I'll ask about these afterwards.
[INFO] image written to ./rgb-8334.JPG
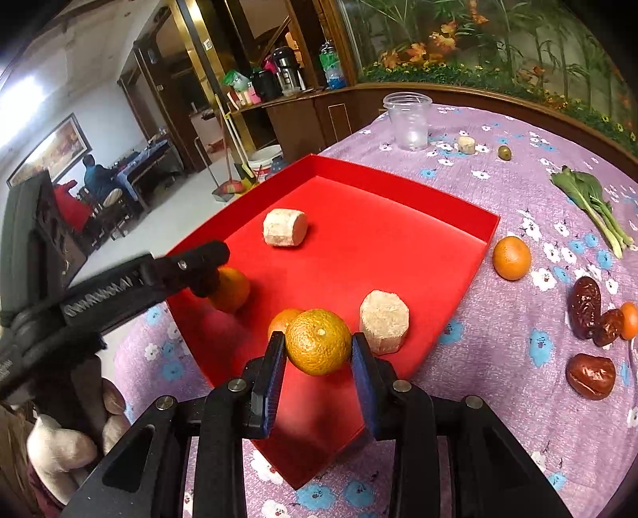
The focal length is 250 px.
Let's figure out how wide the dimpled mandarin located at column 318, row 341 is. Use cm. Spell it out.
three centimetres
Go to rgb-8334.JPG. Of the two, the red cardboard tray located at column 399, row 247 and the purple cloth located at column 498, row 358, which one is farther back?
the red cardboard tray
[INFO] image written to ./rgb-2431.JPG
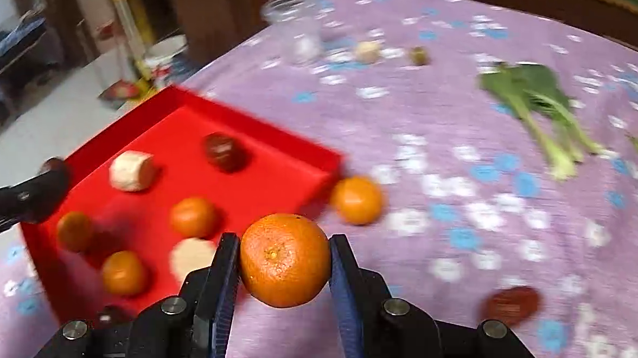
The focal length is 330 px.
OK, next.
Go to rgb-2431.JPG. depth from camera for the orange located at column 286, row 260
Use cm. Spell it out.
ten centimetres
